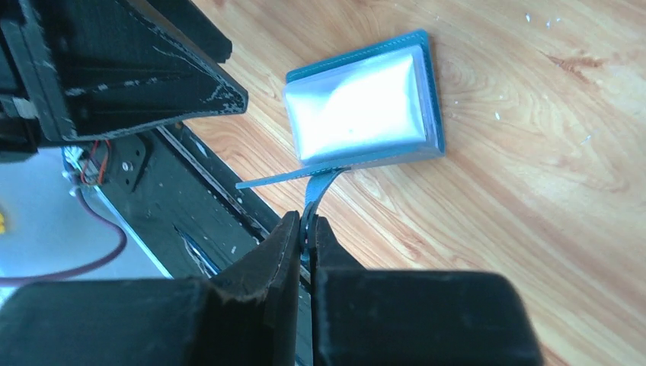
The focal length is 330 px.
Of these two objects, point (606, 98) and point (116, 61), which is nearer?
point (116, 61)

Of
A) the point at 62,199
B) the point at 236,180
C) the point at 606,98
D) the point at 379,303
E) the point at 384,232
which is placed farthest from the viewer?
the point at 62,199

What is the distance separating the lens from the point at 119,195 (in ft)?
1.246

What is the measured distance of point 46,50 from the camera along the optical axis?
4.46 inches

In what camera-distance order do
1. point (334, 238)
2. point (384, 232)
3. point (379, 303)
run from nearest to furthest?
1. point (379, 303)
2. point (334, 238)
3. point (384, 232)

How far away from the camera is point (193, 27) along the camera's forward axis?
191 mm

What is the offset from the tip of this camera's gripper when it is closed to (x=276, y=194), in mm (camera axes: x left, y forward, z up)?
(31, 129, 6)

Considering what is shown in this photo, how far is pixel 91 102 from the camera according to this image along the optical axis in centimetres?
14.0

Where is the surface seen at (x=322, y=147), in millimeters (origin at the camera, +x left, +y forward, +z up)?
(-2, 224, 23)

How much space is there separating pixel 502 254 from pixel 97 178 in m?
0.427

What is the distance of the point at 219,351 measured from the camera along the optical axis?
1.57 inches

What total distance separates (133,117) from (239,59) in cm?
14.4

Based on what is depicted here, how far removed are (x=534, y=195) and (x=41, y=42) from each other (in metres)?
0.243

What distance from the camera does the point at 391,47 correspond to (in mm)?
208

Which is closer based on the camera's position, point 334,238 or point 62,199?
point 334,238

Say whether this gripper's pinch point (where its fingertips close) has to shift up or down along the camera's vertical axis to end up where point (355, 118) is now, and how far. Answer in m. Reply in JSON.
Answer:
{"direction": "up", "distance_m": 0.058}

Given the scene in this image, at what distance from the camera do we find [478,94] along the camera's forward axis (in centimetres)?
19.7

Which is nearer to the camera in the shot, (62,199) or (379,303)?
(379,303)

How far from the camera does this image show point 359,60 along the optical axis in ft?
0.709

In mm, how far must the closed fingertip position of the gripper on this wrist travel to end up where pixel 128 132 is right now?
93

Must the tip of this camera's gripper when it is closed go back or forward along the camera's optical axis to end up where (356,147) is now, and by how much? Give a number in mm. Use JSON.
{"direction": "forward", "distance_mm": 64}

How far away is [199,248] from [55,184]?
27.9cm

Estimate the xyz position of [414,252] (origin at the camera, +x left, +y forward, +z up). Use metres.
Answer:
(-0.067, 0.230, -0.050)

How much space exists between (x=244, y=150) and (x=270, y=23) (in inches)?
4.16

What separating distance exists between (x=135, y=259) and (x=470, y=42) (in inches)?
15.91

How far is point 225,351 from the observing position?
0.137 feet

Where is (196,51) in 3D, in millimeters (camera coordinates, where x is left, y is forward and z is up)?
(54, 143, 57)
